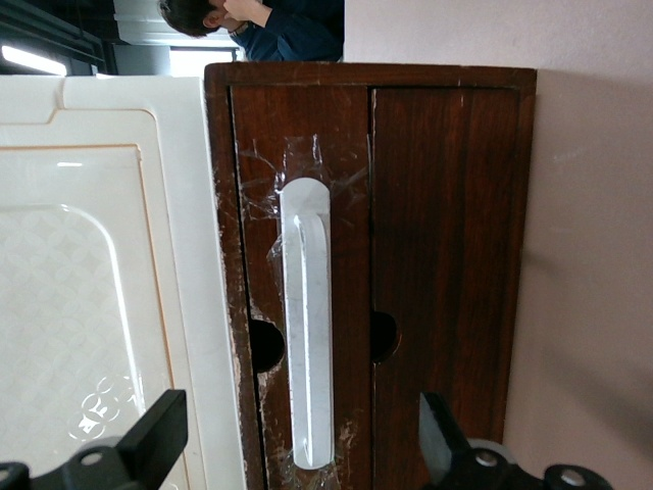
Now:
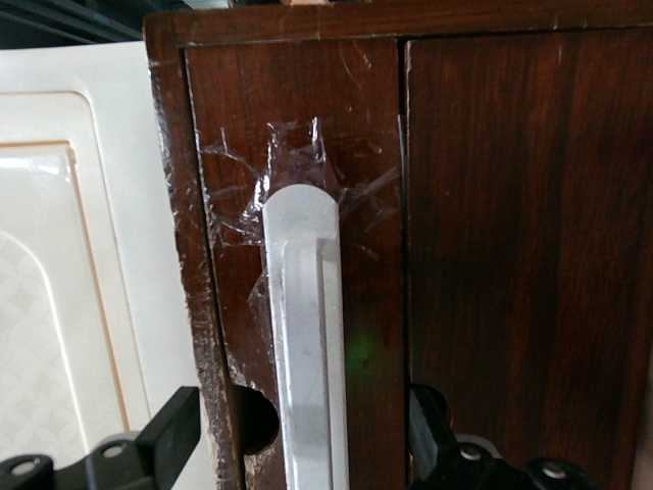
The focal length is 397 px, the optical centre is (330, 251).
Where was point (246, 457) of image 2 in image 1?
[259, 374]
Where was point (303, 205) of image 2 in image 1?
[307, 192]
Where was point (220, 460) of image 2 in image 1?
[242, 376]
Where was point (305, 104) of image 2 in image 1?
[309, 125]
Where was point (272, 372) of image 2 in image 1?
[282, 308]
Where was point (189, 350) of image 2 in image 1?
[221, 295]
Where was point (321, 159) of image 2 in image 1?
[319, 161]
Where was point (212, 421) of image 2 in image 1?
[237, 347]
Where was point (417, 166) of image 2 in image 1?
[379, 167]
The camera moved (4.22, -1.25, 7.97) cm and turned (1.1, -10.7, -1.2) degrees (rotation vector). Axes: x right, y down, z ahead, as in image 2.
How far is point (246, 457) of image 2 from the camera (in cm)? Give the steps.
Match in image 1: (259, 374)
Lens distortion: small
Corrected for the turn = (259, 374) rotated by (-1.1, 10.7, 1.2) degrees = (331, 380)
Parallax in x = 331 - 246 = 85 px
Pixels from centre = 331 - 330 = 1 px
Depth = (focal length * move right - pixels from centre * move ahead) / parallax = (397 * 4.22 - 1 * 7.97) / 85 = (1675.34 - 7.97) / 85 = 1667.37 / 85 = 19.6 cm
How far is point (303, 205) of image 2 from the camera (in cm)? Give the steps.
Match in image 1: (307, 192)
Lens distortion: small
Corrected for the turn = (307, 192) rotated by (-1.1, 10.7, 1.2) degrees = (383, 200)
Parallax in x = 383 - 303 = 80 px
Pixels from centre = 383 - 330 = 53 px
Depth = (focal length * move right - pixels from centre * move ahead) / parallax = (397 * 4.22 - 53 * 7.97) / 80 = (1675.34 - 422.41) / 80 = 1252.93 / 80 = 15.7 cm
